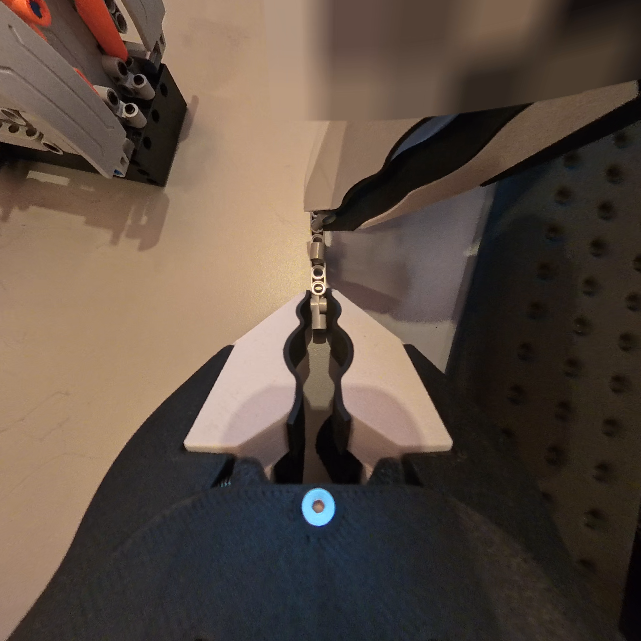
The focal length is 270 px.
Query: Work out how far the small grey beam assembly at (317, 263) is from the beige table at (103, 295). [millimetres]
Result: 124 mm
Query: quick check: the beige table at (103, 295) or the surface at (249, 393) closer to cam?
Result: The surface at (249, 393)
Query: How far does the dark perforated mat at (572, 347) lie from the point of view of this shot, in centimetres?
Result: 13.4 cm
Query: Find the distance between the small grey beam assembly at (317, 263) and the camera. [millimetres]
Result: 134 mm
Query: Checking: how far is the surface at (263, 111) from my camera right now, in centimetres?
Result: 16.9 cm
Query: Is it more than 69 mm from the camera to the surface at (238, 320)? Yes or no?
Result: Yes
